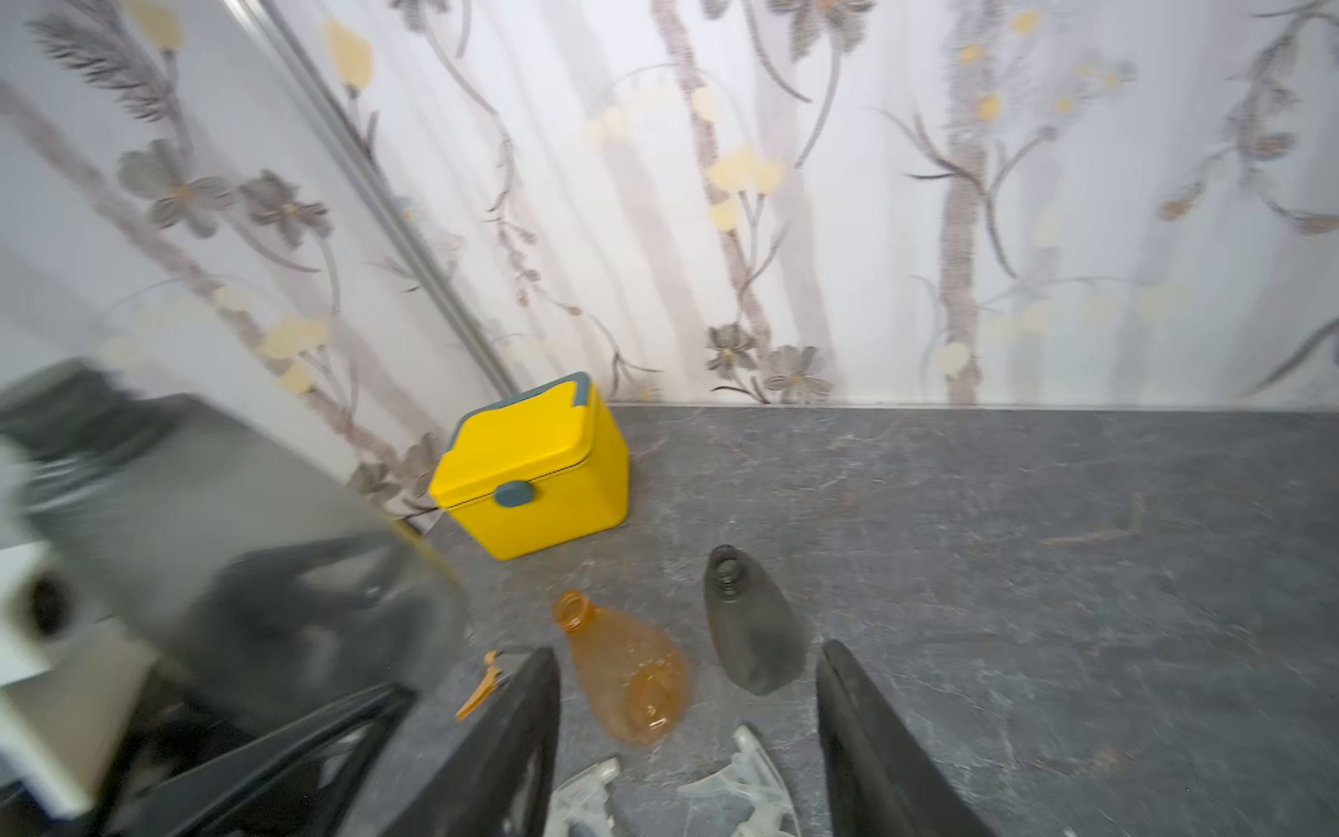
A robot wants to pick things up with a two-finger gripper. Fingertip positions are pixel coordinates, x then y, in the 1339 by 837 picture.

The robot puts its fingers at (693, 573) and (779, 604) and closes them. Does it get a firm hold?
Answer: Yes

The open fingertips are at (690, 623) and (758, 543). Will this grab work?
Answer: Yes

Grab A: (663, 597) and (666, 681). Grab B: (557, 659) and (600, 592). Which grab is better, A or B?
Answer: B

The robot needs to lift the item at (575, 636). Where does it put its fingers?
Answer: [[547, 661], [610, 588]]

